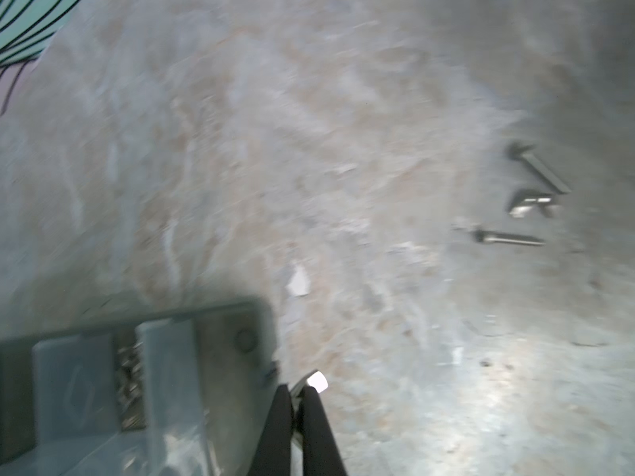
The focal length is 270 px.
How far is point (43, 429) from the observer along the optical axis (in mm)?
133

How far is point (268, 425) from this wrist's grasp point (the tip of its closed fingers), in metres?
0.02

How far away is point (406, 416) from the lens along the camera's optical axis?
181mm

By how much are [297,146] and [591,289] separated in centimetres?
21.0

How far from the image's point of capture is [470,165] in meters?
0.19

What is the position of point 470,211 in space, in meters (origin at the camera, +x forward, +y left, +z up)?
(0.191, -0.103, 0.017)

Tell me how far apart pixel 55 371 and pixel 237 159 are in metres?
0.17

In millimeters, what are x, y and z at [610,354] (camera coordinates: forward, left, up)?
(178, -178, -67)

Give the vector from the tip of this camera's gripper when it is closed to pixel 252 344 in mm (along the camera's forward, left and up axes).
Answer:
(90, 39, -19)

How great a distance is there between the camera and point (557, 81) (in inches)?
7.67

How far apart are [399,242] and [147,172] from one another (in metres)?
0.20

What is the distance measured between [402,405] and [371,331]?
4.9cm

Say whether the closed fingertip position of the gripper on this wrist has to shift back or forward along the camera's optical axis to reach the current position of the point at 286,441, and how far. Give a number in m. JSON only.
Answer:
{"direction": "back", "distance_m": 0.027}

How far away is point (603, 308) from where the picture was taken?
0.18 metres

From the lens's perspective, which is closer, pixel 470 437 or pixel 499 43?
pixel 470 437

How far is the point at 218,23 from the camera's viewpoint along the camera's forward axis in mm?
218

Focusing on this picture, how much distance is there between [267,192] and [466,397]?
0.610 ft

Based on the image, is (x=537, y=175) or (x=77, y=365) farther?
(x=537, y=175)

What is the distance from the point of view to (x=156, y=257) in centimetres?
19.8

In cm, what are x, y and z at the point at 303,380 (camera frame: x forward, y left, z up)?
(18.6, 1.1, -9.4)

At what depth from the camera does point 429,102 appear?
0.653 feet

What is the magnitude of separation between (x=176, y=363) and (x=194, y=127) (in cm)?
16.5

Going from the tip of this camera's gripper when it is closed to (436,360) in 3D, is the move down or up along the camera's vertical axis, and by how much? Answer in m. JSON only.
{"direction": "down", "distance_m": 0.025}

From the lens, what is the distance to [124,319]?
19.4 centimetres
